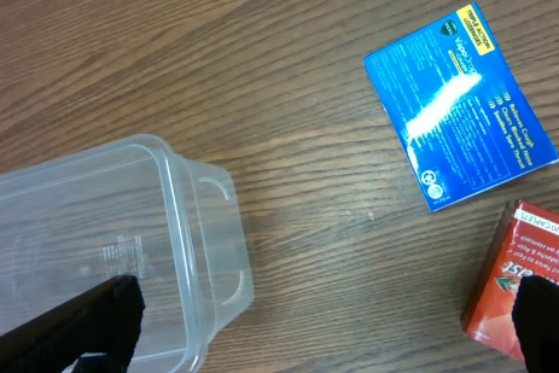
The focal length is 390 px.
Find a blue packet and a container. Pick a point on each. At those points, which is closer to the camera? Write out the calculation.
Blue packet: pixel (475, 139), depth ≈ 24.2 cm
Container: pixel (121, 209), depth ≈ 33.0 cm
Depths: 24.2 < 33.0
Answer: blue packet
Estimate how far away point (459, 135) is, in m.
0.244
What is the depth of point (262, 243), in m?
0.298
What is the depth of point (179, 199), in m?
0.212
